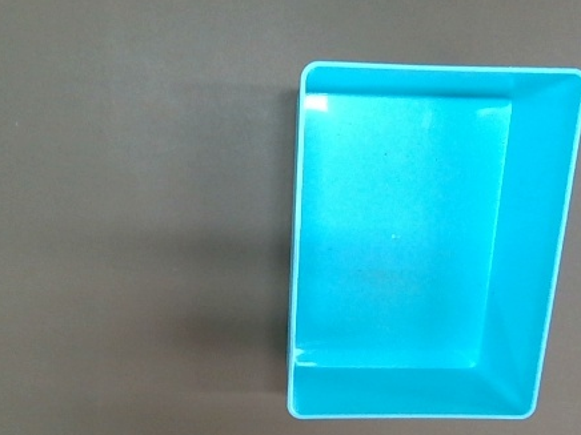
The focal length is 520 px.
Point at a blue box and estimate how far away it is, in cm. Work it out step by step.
Position in the image: (543, 234)
Edges: (293, 239), (561, 248)
Span in pixels = sqrt((561 - 293)^2 + (248 - 239)^2) = 268 px
Real span: about 24.9 cm
Depth = focal length * real span / span in pixels = 520 * 24.9 / 268 = 48.3 cm
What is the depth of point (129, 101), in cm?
51.7
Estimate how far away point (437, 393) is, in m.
0.53
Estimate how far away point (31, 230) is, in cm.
54.4
